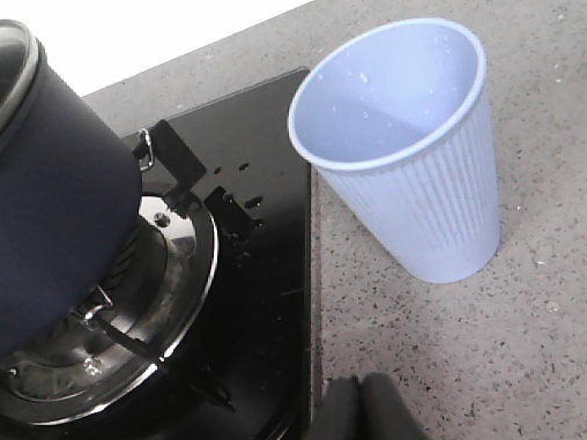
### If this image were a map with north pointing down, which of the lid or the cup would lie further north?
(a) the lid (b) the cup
b

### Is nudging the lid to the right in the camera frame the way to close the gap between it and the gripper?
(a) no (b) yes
b

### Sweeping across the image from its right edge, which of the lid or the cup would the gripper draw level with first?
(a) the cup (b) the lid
a

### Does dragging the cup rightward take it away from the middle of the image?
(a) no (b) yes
b

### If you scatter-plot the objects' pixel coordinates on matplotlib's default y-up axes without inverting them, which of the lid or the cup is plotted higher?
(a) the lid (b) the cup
b

